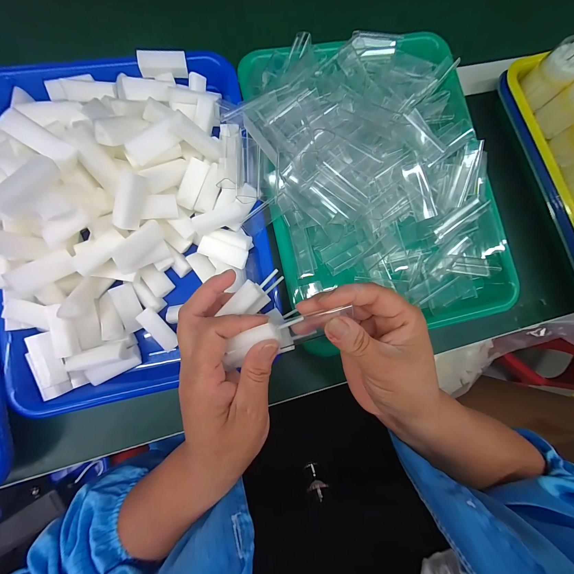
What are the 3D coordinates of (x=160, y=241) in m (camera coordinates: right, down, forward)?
(-0.117, -0.042, 0.251)

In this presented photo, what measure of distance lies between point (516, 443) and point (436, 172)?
0.284 meters

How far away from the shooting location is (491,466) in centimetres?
22.9

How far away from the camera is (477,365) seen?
2.346 feet

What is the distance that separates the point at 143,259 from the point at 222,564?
0.751 ft

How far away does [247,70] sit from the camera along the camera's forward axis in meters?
0.285

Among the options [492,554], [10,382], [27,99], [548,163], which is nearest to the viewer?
[492,554]

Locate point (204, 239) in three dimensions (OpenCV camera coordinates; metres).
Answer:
(-0.078, -0.045, 0.257)

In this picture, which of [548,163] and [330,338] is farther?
[548,163]

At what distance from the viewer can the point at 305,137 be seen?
0.829 ft

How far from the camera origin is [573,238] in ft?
0.972

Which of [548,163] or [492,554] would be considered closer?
[492,554]

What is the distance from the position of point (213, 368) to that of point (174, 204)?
0.515ft

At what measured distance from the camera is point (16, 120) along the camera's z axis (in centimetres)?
19.4

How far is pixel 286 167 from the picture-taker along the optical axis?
261 millimetres

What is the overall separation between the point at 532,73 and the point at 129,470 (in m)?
0.591

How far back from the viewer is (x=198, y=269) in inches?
10.63

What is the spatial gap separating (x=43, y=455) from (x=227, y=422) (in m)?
0.228

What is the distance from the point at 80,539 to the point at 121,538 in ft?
0.097

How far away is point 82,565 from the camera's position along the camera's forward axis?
0.196 metres

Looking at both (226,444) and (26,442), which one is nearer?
(226,444)

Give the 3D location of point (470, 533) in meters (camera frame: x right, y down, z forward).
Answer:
(0.113, 0.152, 0.167)

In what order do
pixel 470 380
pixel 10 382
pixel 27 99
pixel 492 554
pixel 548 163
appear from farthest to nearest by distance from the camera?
pixel 470 380, pixel 548 163, pixel 27 99, pixel 10 382, pixel 492 554
